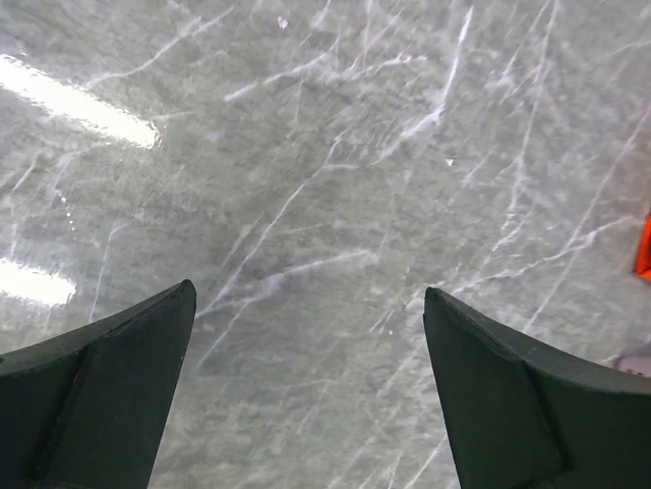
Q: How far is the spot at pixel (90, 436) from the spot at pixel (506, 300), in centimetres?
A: Approx. 40.1 cm
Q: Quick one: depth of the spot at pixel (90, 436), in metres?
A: Approx. 0.085 m
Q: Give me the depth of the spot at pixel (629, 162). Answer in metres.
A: Approx. 0.462 m
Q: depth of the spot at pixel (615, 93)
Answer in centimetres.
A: Approx. 43.2 cm
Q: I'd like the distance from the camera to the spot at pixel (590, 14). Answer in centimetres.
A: Approx. 39.5 cm
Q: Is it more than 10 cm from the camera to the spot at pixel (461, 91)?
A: Yes
